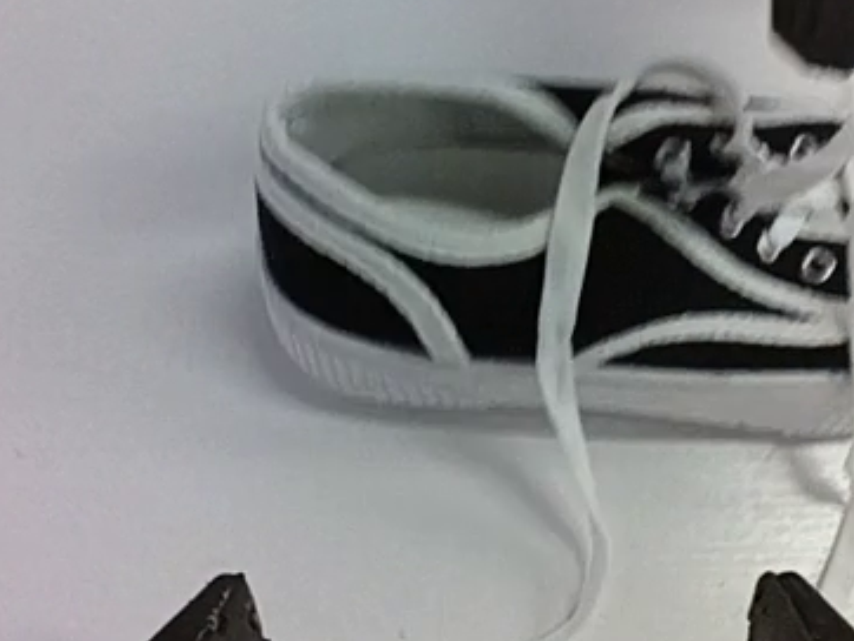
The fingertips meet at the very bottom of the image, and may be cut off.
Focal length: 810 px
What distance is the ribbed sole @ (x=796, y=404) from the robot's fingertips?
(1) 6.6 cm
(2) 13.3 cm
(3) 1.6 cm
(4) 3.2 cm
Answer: (2) 13.3 cm
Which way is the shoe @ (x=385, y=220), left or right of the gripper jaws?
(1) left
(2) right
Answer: (1) left
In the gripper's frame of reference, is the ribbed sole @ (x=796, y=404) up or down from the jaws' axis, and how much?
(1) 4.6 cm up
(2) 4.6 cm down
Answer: (2) 4.6 cm down
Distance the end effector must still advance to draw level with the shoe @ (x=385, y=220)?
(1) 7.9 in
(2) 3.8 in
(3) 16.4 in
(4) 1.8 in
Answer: (2) 3.8 in
